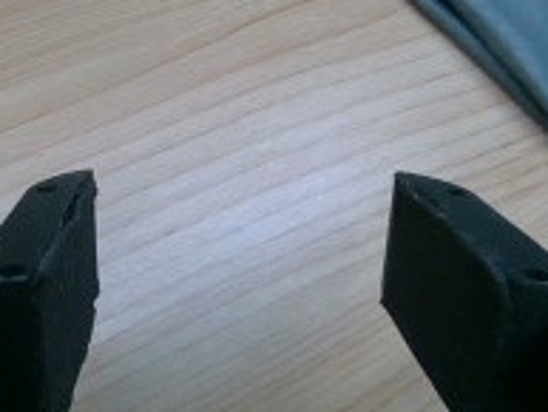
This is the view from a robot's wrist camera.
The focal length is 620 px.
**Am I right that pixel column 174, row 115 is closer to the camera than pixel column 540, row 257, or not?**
Nope.

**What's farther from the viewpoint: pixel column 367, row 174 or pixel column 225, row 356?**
pixel column 367, row 174

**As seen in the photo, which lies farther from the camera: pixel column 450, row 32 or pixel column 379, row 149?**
pixel column 450, row 32

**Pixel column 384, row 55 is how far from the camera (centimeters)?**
18.2

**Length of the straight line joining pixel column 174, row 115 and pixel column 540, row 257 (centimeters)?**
9.9

